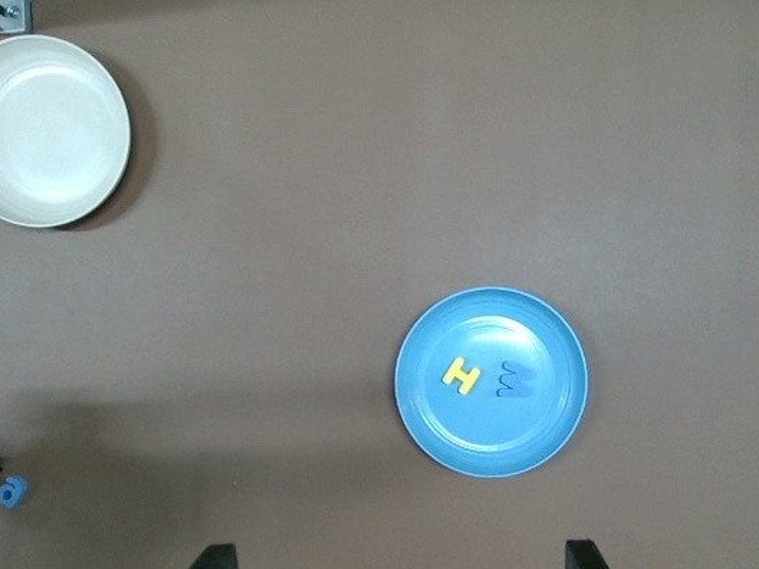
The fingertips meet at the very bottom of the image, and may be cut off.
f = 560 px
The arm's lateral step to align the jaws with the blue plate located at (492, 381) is 7.0 centimetres right.
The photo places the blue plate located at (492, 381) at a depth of 58.8 centimetres.
